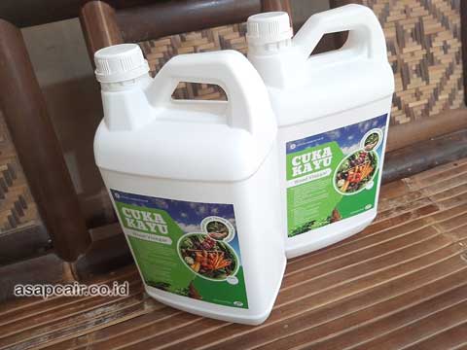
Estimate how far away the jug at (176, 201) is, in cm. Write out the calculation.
Edges: (189, 53), (205, 317)
Actual size ≈ 31.6 cm
Apparent size = √((205 − 189)² + (317 − 53)²) = 264 px
Focal length ≈ 360 px
Depth = focal length × actual size / apparent size = 360 × 31.6 / 264 = 43.1 cm
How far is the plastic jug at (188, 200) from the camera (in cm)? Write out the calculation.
Edges: (191, 53), (191, 313)
Actual size ≈ 31.2 cm
Apparent size = 313 − 53 = 260 px
Depth = focal length × actual size / apparent size = 360 × 31.2 / 260 = 43.2 cm
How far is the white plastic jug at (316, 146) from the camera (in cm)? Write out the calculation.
Edges: (280, 11), (326, 247)
Actual size ≈ 34.7 cm
Apparent size = √((326 − 280)² + (247 − 11)²) = 240 px
Depth = focal length × actual size / apparent size = 360 × 34.7 / 240 = 52.1 cm
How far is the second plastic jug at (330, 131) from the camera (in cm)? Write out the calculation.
Edges: (281, 10), (327, 246)
Actual size ≈ 34.7 cm
Apparent size = √((327 − 281)² + (246 − 10)²) = 240 px
Depth = focal length × actual size / apparent size = 360 × 34.7 / 240 = 52.1 cm
